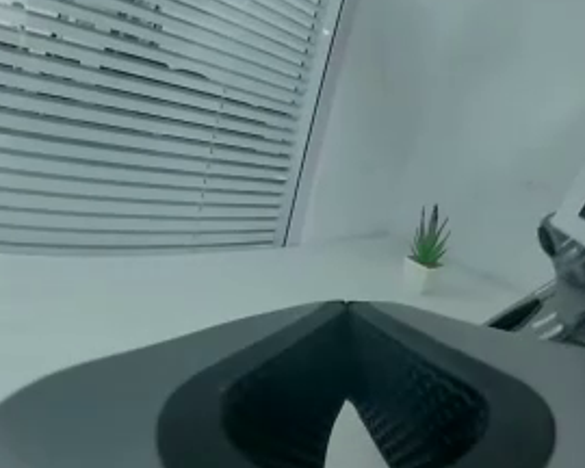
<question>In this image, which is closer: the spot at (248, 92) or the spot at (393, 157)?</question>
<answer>The spot at (248, 92), I think.</answer>
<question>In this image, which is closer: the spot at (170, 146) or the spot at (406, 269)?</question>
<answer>The spot at (170, 146), I think.</answer>
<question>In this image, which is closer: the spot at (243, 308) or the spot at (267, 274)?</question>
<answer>The spot at (243, 308), I think.</answer>
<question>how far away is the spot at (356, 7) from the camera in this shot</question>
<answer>About 49.2 cm.</answer>
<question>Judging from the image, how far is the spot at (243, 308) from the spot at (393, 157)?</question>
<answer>About 49.2 cm, straight-line.</answer>
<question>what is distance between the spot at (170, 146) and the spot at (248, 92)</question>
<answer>14.5 cm</answer>
